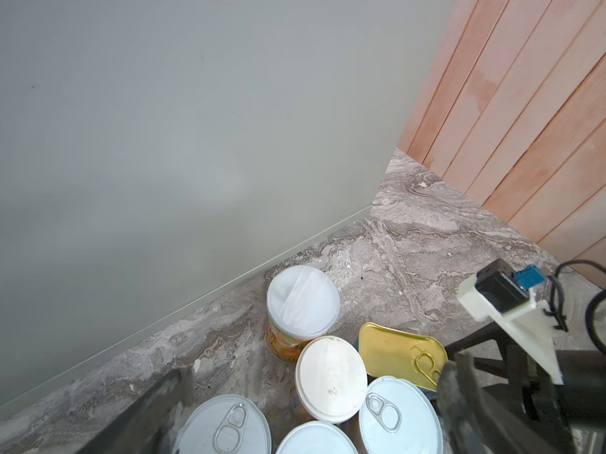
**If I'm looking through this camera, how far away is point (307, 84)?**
223 mm

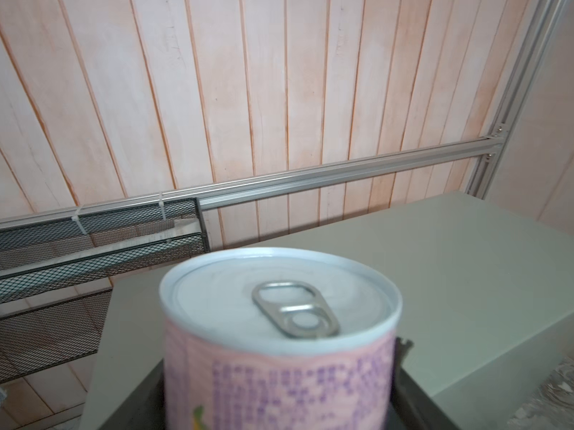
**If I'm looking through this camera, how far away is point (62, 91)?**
289 mm

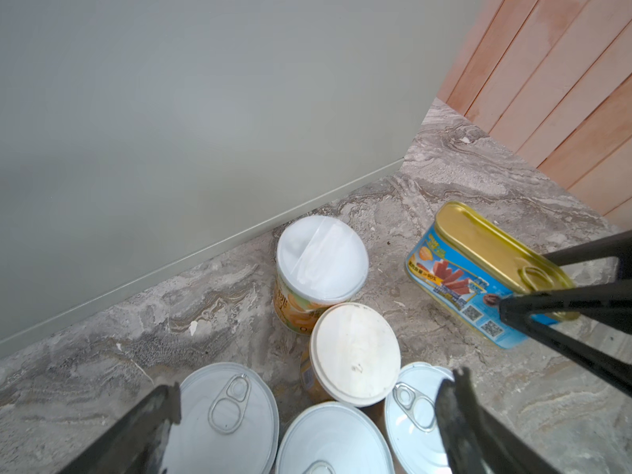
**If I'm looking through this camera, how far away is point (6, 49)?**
105 mm

